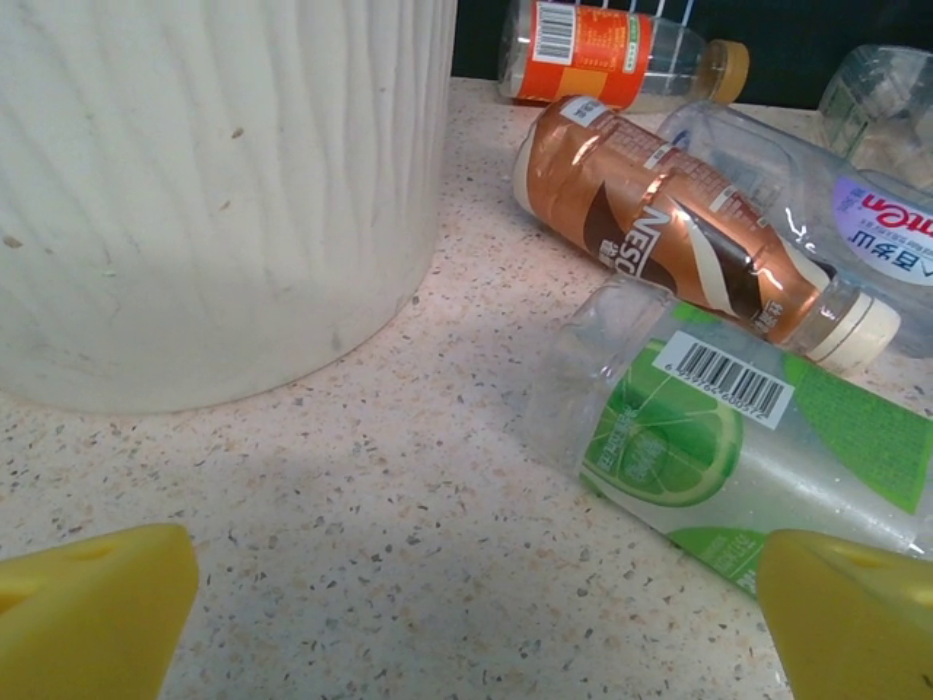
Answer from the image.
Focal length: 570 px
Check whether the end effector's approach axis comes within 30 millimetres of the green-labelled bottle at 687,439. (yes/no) No.
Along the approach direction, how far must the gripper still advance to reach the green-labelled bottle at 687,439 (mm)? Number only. 53
